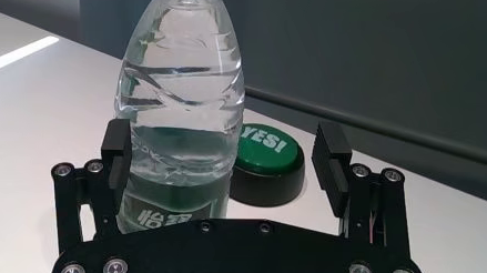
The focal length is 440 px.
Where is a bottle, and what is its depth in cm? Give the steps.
Location: (181, 82)
Edge pixels: (119, 80), (243, 80)
Span in pixels = 243 - 119 = 124 px
Real span ≈ 5.4 cm
Depth = focal length · real span / span in pixels = 440 · 5.4 / 124 = 19.2 cm
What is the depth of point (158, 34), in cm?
17.5
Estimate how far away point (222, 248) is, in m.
0.107
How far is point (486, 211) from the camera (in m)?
0.387
